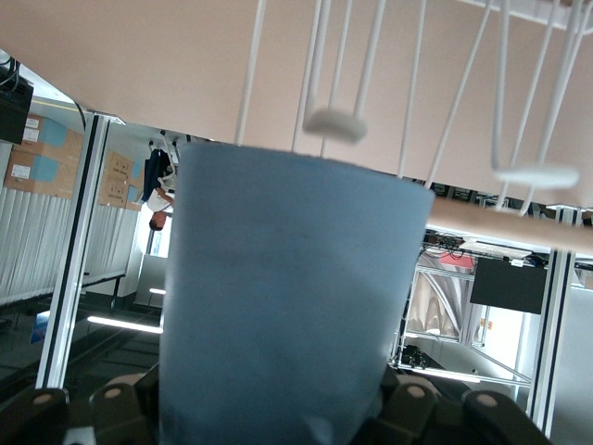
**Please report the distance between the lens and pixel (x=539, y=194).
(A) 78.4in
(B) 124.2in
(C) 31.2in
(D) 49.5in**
(C) 31.2in

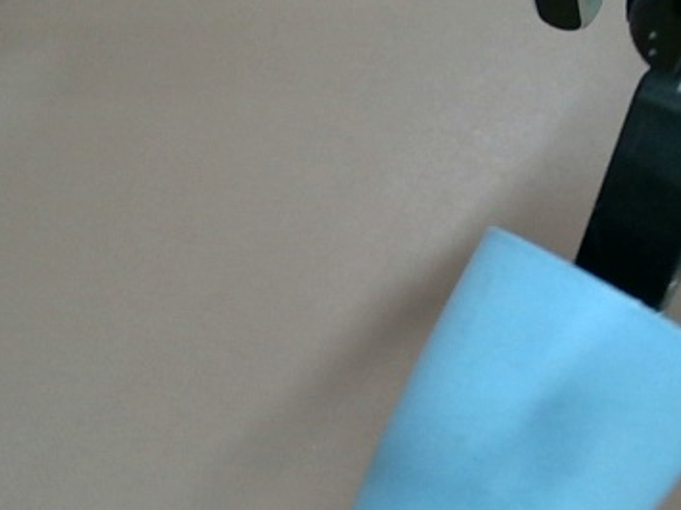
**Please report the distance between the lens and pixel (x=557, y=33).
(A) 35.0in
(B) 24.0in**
(B) 24.0in

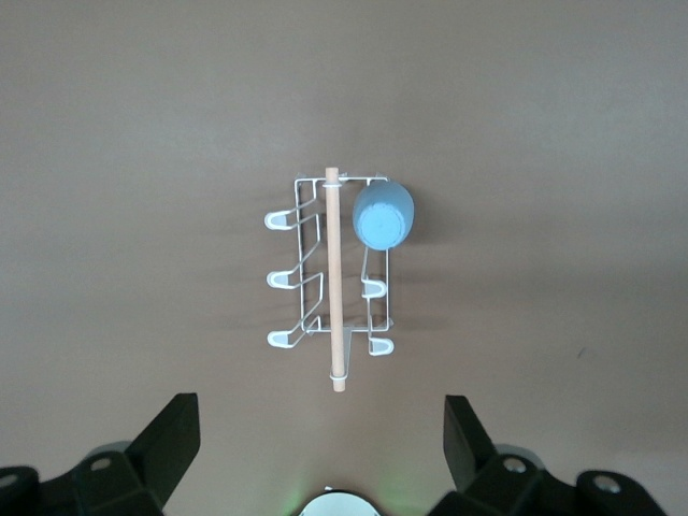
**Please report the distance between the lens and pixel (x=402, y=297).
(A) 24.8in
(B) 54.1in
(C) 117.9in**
(A) 24.8in

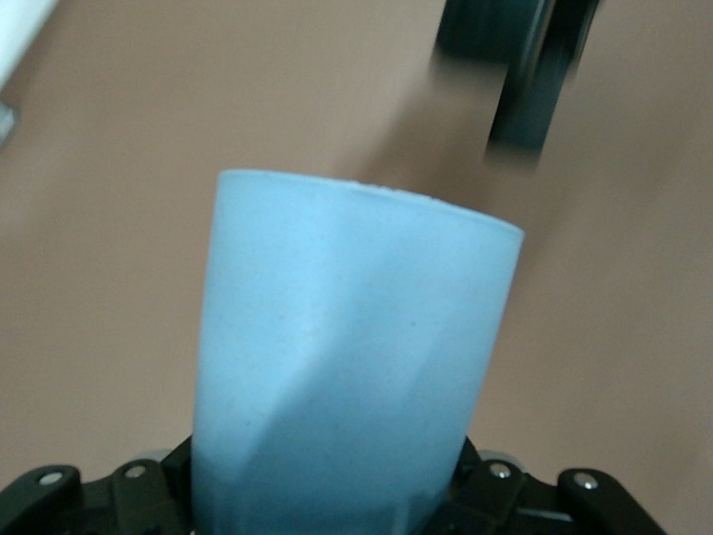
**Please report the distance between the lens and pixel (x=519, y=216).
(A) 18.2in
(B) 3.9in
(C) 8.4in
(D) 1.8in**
(A) 18.2in

